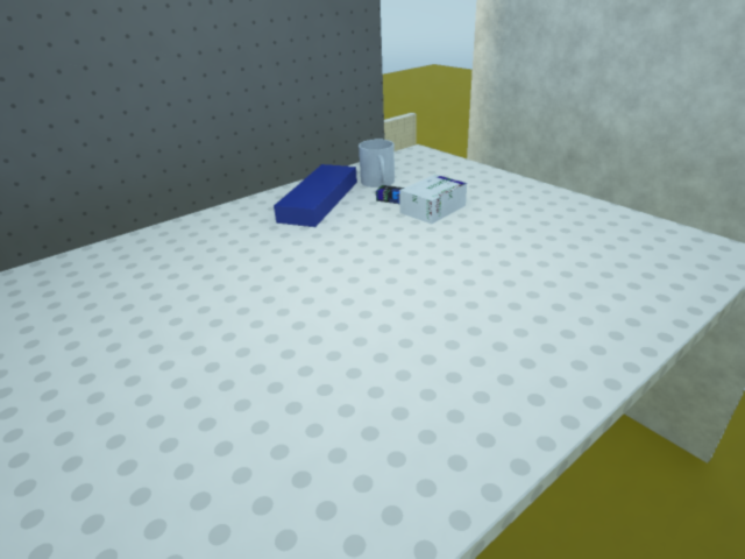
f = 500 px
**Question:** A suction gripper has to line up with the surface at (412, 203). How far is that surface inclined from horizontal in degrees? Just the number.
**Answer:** 90

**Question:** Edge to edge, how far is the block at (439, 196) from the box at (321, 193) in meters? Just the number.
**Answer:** 0.145

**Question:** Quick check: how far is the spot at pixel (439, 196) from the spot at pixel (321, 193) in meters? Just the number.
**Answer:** 0.244

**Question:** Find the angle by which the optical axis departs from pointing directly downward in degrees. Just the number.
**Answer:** 58

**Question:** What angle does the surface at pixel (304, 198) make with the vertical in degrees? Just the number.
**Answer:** 90

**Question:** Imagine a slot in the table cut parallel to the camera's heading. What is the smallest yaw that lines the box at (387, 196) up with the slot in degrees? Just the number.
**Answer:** 65

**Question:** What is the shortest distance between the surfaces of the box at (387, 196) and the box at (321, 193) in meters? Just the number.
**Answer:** 0.077

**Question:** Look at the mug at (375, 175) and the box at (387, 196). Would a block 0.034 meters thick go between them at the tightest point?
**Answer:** no

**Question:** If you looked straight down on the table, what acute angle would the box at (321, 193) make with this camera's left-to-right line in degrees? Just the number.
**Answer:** 72

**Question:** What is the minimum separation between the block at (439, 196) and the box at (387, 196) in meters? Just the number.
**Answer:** 0.019

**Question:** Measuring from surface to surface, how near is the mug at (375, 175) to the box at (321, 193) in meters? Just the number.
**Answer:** 0.009

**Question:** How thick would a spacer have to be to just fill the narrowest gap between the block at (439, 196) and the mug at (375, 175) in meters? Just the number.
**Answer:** 0.098

